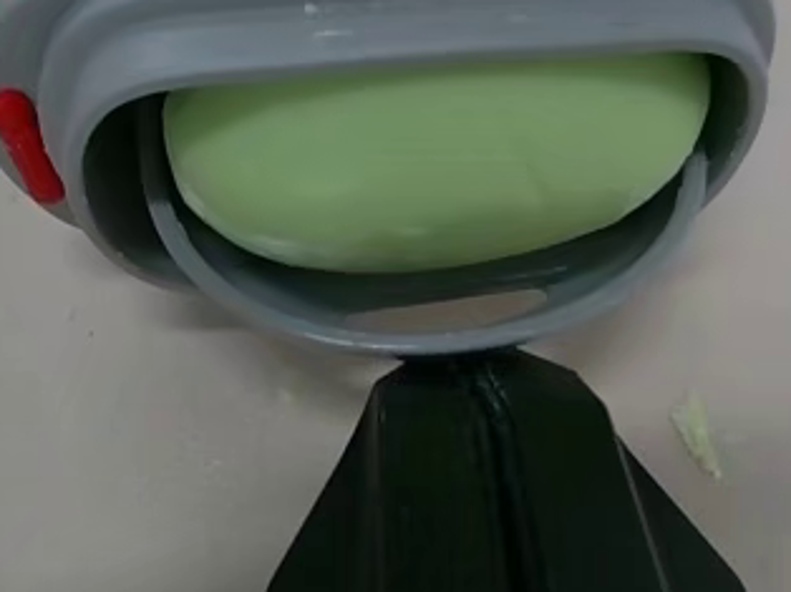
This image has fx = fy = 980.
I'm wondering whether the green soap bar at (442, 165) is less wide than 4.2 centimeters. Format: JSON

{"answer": true}

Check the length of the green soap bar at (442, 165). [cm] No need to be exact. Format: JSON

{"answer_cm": 4}

